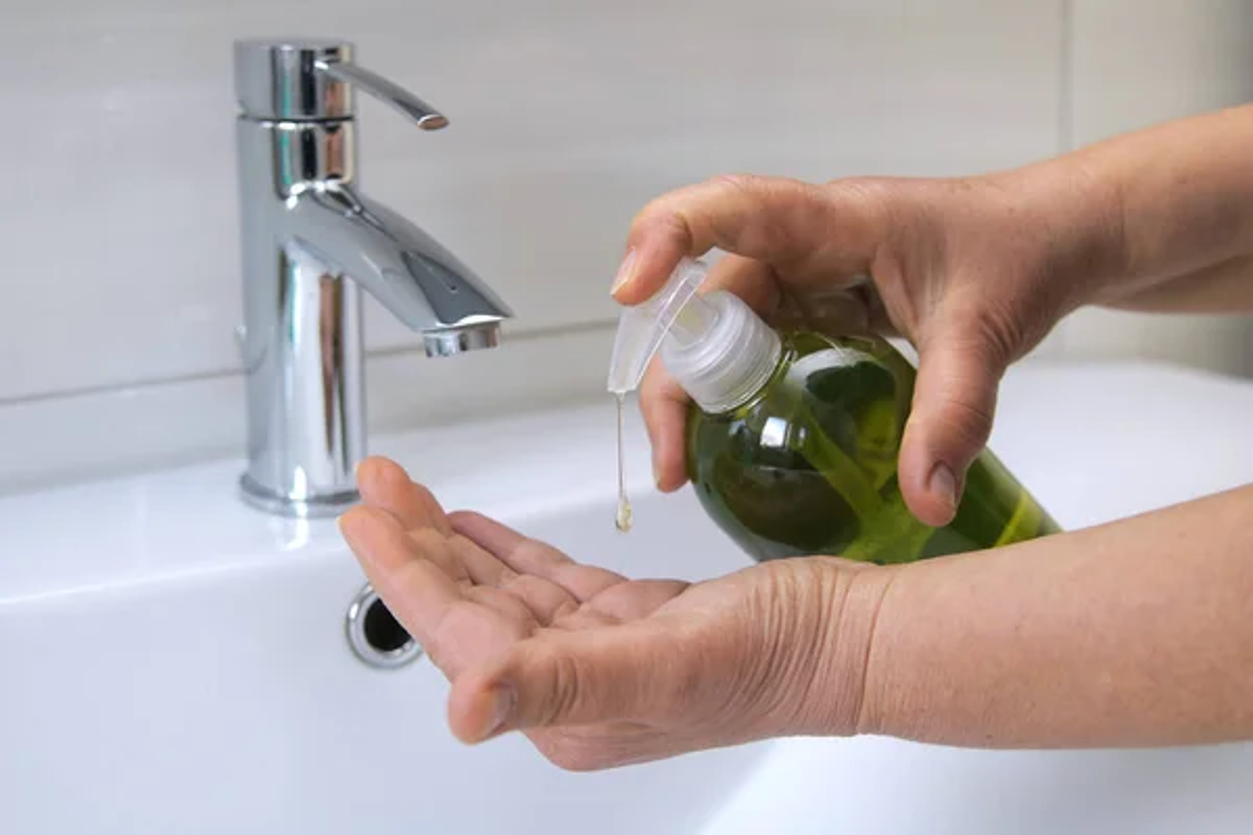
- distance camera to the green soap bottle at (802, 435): 30.0 inches
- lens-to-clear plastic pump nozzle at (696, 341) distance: 29.4 inches
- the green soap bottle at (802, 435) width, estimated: 2.9 inches
